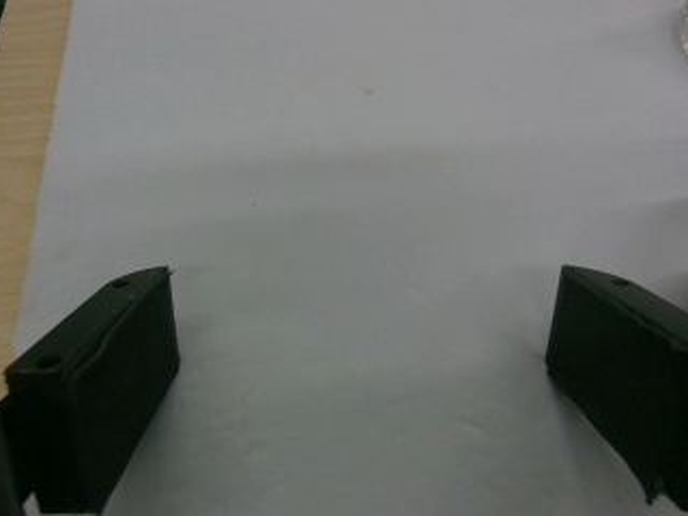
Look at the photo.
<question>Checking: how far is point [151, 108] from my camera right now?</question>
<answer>Point [151, 108] sits about 13.8 cm away.</answer>
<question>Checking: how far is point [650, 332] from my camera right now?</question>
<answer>Point [650, 332] sits about 6.8 cm away.</answer>
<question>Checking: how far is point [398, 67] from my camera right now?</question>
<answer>Point [398, 67] sits about 14.9 cm away.</answer>
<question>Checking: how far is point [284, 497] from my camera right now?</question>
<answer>Point [284, 497] sits about 7.8 cm away.</answer>
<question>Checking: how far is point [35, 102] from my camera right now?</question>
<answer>Point [35, 102] sits about 16.0 cm away.</answer>
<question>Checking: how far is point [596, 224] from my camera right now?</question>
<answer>Point [596, 224] sits about 12.1 cm away.</answer>
